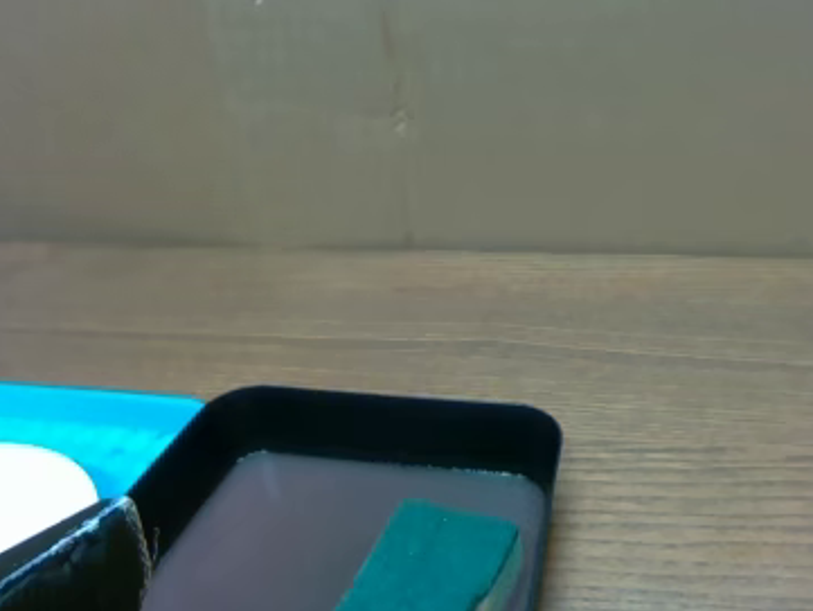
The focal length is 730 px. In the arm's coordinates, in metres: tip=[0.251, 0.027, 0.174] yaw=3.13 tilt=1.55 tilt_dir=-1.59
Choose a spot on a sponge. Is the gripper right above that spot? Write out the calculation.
Sponge: pixel (420, 589)
Going straight down, the gripper lands: below the picture
Offset right in the picture ≈ -0.034 m
Offset up in the picture ≈ 0.127 m
Picture right, in the arm's axes = (cos(yaw), sin(yaw)) = (cos(3.13), sin(3.13)) = (-1.000, 0.012)
Picture up, in the arm's axes = (-sin(yaw), cos(yaw)) = (-0.012, -1.000)
Move = offset right × picture right + offset up × picture up = -0.034 × (-1.000, 0.012) + 0.127 × (-0.012, -1.000) = (0.032, -0.127) m
Target = tip + move = (0.251, 0.027) + (0.032, -0.127) = (0.283, -0.100) m
Length of the move = √(0.032² + (-0.127)²) = 0.131 m
Lined up (within 0.02 m)? 0.131 ≥ 0.02, so no
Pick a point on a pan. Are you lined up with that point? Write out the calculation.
Pan: pixel (365, 420)
Going straight down, the gripper lands: below the picture
Offset right in the picture ≈ -0.073 m
Offset up in the picture ≈ 0.237 m
Picture right, in the arm's axes = (cos(yaw), sin(yaw)) = (cos(3.13), sin(3.13)) = (-1.000, 0.012)
Picture up, in the arm's axes = (-sin(yaw), cos(yaw)) = (-0.012, -1.000)
Move = offset right × picture right + offset up × picture up = -0.073 × (-1.000, 0.012) + 0.237 × (-0.012, -1.000) = (0.070, -0.238) m
Target = tip + move = (0.251, 0.027) + (0.070, -0.238) = (0.321, -0.211) m
Length of the move = √(0.070² + (-0.238)²) = 0.248 m
Lined up (within 0.02 m)? 0.248 ≥ 0.02, so no
